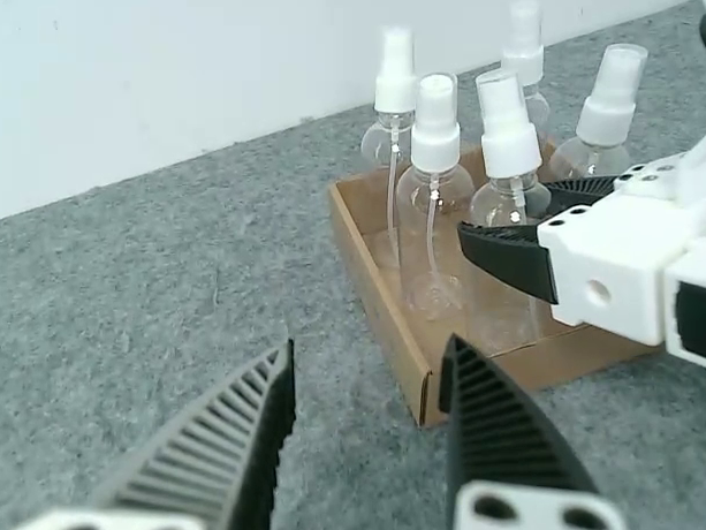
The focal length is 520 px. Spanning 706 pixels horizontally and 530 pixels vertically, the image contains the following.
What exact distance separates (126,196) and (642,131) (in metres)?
0.437

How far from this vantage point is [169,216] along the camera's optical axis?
413 mm

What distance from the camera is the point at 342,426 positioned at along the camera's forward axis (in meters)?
0.269

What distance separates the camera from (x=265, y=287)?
13.38 inches

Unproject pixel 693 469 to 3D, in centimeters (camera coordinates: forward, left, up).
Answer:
(23.3, -15.3, -9.2)

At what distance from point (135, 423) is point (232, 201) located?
193mm

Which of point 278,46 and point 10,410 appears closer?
point 10,410

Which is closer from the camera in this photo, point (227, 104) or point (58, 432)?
point (58, 432)

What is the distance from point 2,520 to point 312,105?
0.433 meters

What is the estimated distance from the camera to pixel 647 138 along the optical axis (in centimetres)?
43.5

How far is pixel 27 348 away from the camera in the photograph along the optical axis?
12.99 inches

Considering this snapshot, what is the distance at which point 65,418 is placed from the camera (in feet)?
0.953

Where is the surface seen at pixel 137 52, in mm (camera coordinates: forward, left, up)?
(448, 185, 182)

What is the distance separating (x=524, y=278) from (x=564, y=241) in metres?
0.031

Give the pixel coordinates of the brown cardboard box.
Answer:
(384, 323)

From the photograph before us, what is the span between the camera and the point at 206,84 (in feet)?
1.602

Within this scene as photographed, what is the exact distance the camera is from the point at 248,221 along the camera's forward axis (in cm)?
39.6

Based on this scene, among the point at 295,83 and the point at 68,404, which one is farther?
the point at 295,83
